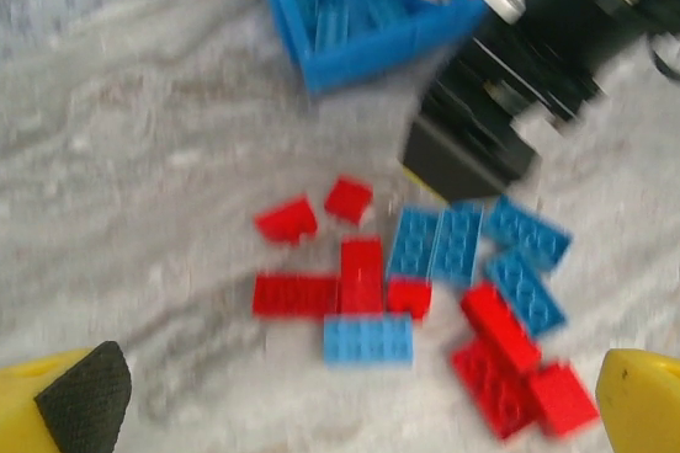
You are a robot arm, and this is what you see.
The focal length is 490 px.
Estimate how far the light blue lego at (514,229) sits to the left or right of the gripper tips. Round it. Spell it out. Twelve centimetres right.
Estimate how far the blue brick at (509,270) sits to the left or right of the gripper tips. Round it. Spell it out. Twelve centimetres right.
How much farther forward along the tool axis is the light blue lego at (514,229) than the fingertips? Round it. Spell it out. Twenty-six centimetres.
